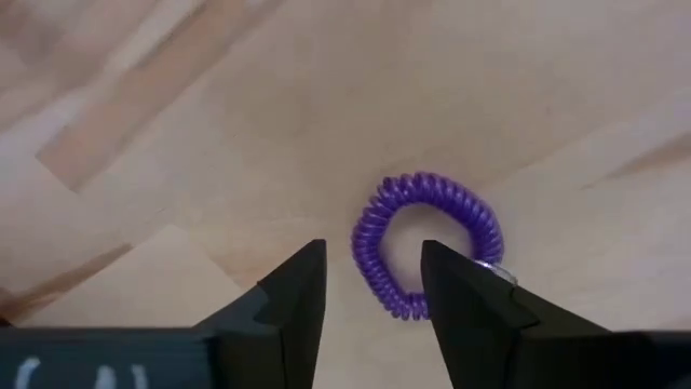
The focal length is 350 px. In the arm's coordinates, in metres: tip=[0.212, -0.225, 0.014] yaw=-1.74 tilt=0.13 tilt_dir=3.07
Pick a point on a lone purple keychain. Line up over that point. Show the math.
Lone purple keychain: at (370, 231)
Going straight down, the gripper lands at: (377, 235)
Offset right in the image ≈ -0.002 m
Offset up in the image ≈ 0.002 m
Image right, in the arm's axes = (cos(yaw), sin(yaw)) = (cos(-1.74), sin(-1.74)) = (-0.168, -0.986)
Image up, in the arm's axes = (-sin(yaw), cos(yaw)) = (0.986, -0.168)
Move = offset right × image right + offset up × image up = -0.002 × (-0.168, -0.986) + 0.002 × (0.986, -0.168) = (0.002, 0.002) m
Target = tip + move = (0.212, -0.225) + (0.002, 0.002) = (0.214, -0.223) m
Distance to move = √(0.002² + 0.002²) = 0.003 m
Lined up before the move (within 0.02 m)? 0.003 < 0.02, so yes
